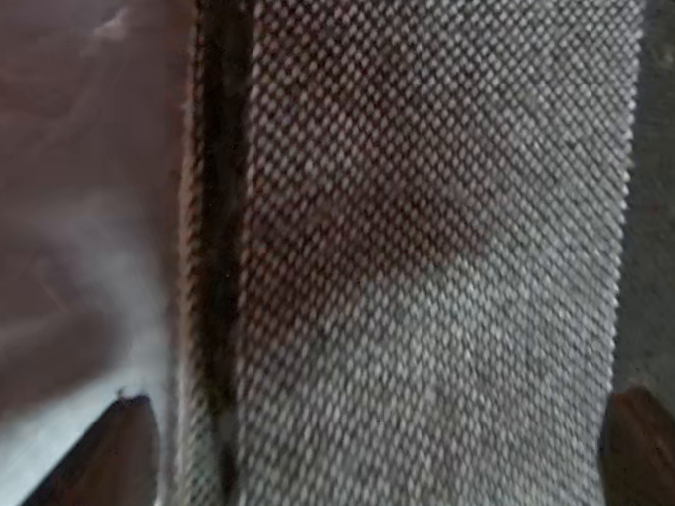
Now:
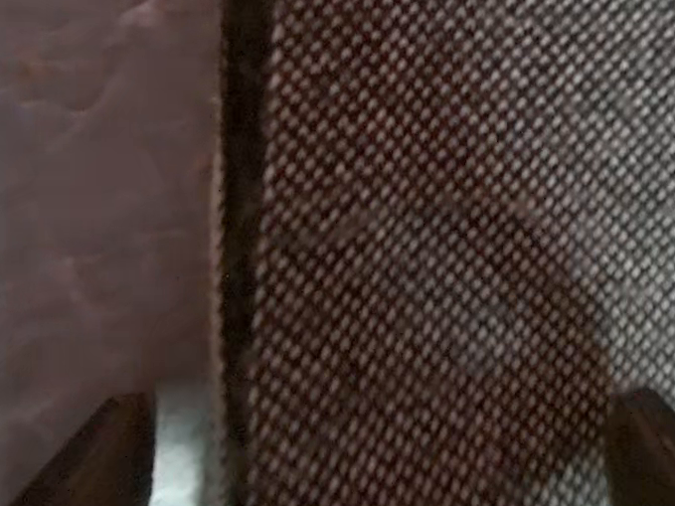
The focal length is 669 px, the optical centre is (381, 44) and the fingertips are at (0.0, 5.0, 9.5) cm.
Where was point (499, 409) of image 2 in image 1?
[434, 358]
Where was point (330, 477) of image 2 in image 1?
[304, 427]
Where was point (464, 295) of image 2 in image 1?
[407, 266]
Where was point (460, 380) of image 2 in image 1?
[404, 336]
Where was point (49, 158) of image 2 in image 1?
[24, 166]
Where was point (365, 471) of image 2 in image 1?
[331, 420]
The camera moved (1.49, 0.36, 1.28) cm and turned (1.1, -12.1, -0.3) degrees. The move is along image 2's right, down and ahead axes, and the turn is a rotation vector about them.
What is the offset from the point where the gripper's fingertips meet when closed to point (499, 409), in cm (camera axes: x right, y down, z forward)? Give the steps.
In image 1: (434, 358)
Lens distortion: small
Without the rotation = (434, 358) rotated by (-1.1, 12.1, 0.3) degrees = (580, 388)
Disparity in x = 580 - 499 = 81 px
Pixels from centre = 580 - 381 = 199 px
Depth = (focal length * move right - pixels from centre * move ahead) / disparity = (669 * 1.49 - 199 * 1.28) / 81 = (996.81 - 254.72) / 81 = 742.09 / 81 = 9.2 cm
Right of the camera ~ 1.6 cm
Down from the camera ~ 4.7 cm
From the fingertips = (right, down, depth) - fingertips = (1.6, 4.7, 9.2) - (0.0, 5.0, 9.5) = (1.6, -0.3, -0.3) cm
If I closed now, would that point be between the fingertips? yes
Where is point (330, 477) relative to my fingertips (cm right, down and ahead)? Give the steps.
In image 1: (304, 427)
Lens distortion: small
Without the rotation = (304, 427) rotated by (-1.1, 12.1, 0.3) degrees = (444, 443)
Disparity in x = 444 - 330 = 114 px
Pixels from centre = 444 - 381 = 63 px
Depth = (focal length * move right - pixels from centre * move ahead) / disparity = (669 * 1.49 - 63 * 1.28) / 114 = (996.81 - 80.64) / 114 = 916.17 / 114 = 8.0 cm
Right of the camera ~ -0.6 cm
Down from the camera ~ 4.9 cm
From the fingertips = (right, down, depth) - fingertips = (-0.6, 4.9, 8.0) - (0.0, 5.0, 9.5) = (-0.6, -0.1, -1.5) cm
If I closed now, would that point be between the fingertips? yes
